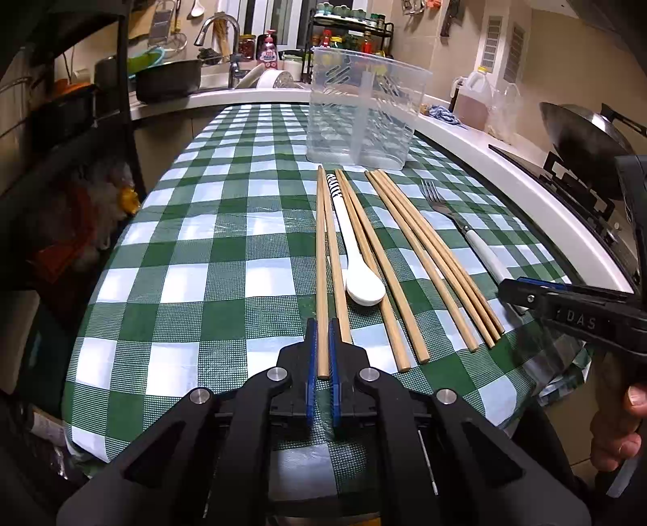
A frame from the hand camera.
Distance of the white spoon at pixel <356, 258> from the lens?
about 171 mm
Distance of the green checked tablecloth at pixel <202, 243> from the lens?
about 175 mm
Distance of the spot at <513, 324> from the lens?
about 150 mm
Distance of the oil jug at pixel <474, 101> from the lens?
about 613 mm
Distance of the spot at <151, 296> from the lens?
about 133 mm
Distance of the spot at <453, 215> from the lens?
about 254 mm
